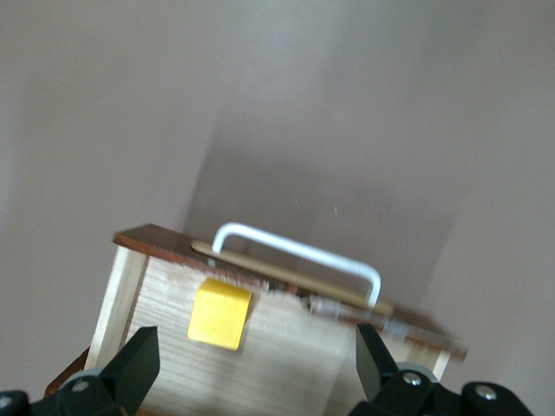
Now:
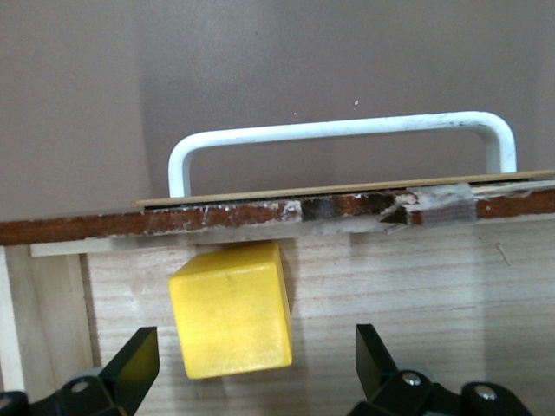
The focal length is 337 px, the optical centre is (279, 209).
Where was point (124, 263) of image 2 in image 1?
[170, 263]
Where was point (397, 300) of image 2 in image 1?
[301, 338]
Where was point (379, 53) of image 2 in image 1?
[360, 187]
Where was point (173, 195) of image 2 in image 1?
[214, 249]
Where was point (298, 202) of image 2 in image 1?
[268, 283]
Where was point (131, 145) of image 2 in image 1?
[189, 177]
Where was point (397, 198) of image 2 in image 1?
[311, 295]
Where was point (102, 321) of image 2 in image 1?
[145, 288]
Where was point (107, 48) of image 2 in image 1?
[199, 114]
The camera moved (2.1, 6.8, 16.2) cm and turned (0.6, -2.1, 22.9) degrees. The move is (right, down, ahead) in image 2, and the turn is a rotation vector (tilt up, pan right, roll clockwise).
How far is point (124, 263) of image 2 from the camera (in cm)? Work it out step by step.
Same point in image 1: (170, 263)
Lens distortion: small
With the camera's turn undone = (170, 263) rotated by (-0.6, 2.1, -22.9) degrees = (213, 301)
Parallax in x = 213 - 124 = 89 px
Pixels from centre = 213 - 279 = -66 px
Depth = (focal length · move right - pixels from centre · move ahead) / parallax = (337 · 2.1 - (-66) · 16.2) / 89 = (707.7 - (-1069.2)) / 89 = 1776.9 / 89 = 20.0 cm
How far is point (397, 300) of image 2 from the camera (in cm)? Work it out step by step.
Same point in image 1: (301, 338)
Lens distortion: small
With the camera's turn undone = (301, 338) rotated by (-0.6, 2.1, -22.9) degrees = (363, 321)
Parallax in x = 363 - 397 = -34 px
Pixels from centre = 363 - 279 = 84 px
Depth = (focal length · move right - pixels from centre · move ahead) / parallax = (337 · 2.1 - 84 · 16.2) / (-34) = (707.7 - 1360.8) / (-34) = -653.1 / (-34) = 19.2 cm
